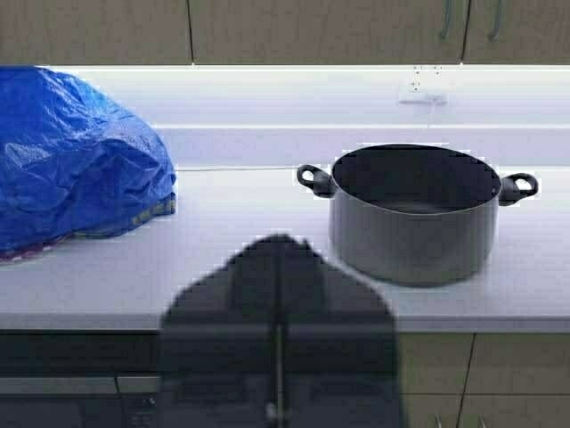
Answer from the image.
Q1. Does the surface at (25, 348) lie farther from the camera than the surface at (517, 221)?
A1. No.

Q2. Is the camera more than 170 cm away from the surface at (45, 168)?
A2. No.

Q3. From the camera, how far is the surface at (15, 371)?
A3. ~93.9 cm.

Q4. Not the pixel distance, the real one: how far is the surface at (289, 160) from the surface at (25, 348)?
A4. ~64.9 cm.

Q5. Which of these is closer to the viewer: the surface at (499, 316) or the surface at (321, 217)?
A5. The surface at (499, 316).

